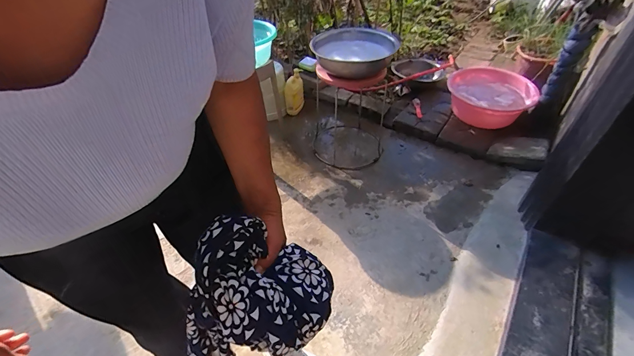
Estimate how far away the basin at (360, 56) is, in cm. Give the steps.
Edge pixels: (309, 46), (400, 46)
True span ≈ 39.4 cm
Apparent span = 400 − 309 = 91 px
Focal length ≈ 320 px
Depth = focal length × true span ÷ apparent span = 320 × 39.4 ÷ 91 = 138.5 cm
